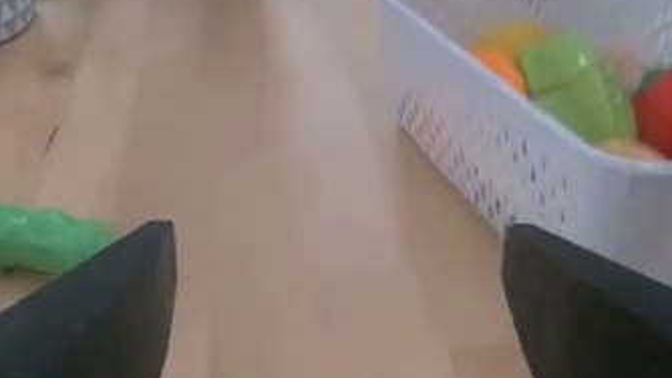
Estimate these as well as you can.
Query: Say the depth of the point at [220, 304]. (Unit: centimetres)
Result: Looks like 28.8 centimetres.
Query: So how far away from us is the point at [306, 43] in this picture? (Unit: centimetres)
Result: Somewhere near 46.7 centimetres.
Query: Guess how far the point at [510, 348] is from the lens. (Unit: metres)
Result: 0.263 metres from the camera.
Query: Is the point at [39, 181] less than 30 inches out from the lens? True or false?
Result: True.
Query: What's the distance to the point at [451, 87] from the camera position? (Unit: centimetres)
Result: Its depth is about 29.0 centimetres.
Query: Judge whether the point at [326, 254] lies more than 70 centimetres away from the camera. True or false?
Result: False.
